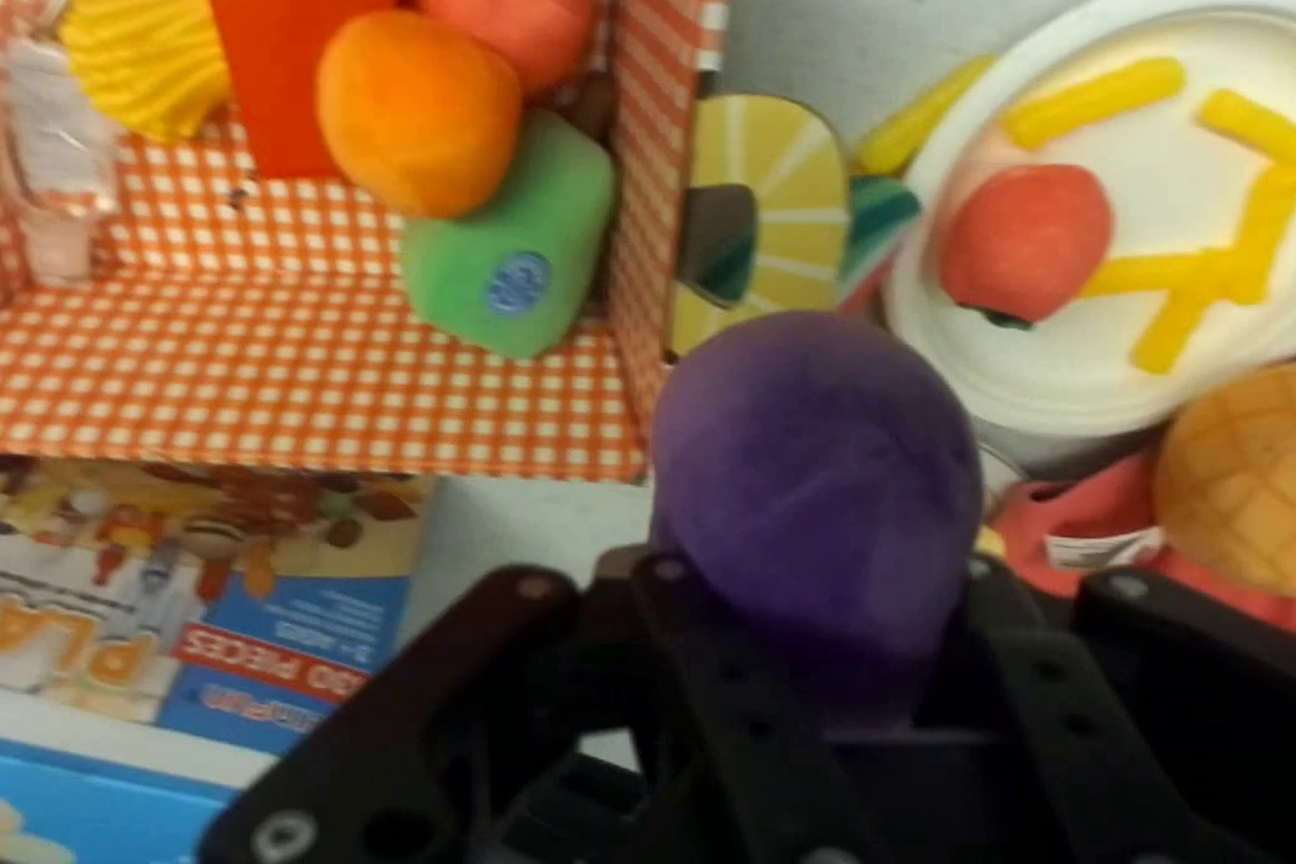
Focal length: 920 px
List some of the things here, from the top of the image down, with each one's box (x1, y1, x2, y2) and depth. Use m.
1. orange plush fruit: [317, 10, 523, 218], 0.237 m
2. yellow toy french fry: [855, 56, 996, 175], 0.318 m
3. yellow toy french fry: [1003, 57, 1185, 151], 0.309 m
4. red plush fruit: [940, 165, 1114, 327], 0.298 m
5. yellow toy french fry: [1079, 253, 1204, 298], 0.343 m
6. yellow toy french fry: [1131, 281, 1220, 376], 0.356 m

